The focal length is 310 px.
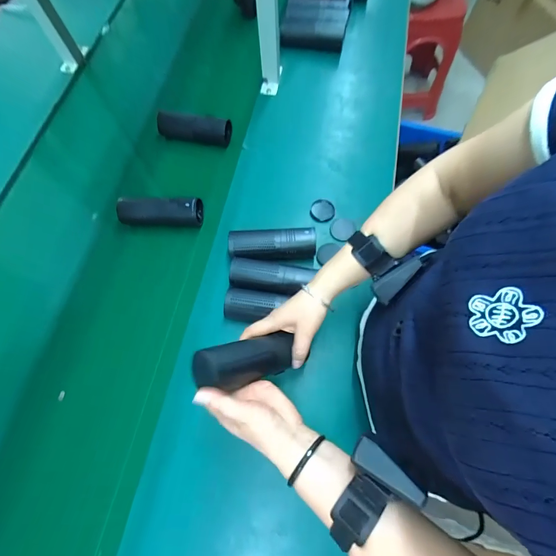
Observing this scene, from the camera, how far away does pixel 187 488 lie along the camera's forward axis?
52.3 cm

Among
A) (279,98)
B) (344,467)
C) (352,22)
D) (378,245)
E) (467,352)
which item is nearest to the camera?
(467,352)

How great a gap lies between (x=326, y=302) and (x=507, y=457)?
0.871 ft

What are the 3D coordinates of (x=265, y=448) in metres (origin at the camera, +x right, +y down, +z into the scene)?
(-0.013, 0.176, 0.323)

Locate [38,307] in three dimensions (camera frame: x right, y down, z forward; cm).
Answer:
(-69.5, 8.5, 90.4)

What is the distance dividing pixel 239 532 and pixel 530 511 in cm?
44.0

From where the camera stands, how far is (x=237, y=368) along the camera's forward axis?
0.367 meters

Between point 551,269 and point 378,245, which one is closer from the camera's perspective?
point 551,269

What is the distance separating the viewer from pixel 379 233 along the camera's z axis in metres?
0.391

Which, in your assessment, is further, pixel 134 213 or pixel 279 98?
pixel 279 98

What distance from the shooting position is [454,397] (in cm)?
20.1

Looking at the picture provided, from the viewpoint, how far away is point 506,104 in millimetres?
1034

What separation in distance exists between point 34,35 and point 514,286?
4.990 feet

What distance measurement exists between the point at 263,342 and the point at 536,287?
296mm

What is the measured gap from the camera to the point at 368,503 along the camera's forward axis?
28.5 cm

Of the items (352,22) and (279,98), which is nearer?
(279,98)

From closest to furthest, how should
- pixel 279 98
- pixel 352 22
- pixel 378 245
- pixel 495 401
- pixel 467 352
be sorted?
pixel 495 401, pixel 467 352, pixel 378 245, pixel 279 98, pixel 352 22

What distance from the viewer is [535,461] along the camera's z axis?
15.4 centimetres

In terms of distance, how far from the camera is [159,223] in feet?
2.078

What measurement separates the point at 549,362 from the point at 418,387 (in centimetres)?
12.5

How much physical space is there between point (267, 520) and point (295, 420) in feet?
0.768

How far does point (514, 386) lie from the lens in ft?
0.565

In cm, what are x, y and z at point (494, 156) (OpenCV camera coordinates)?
(22.4, -12.6, 32.3)
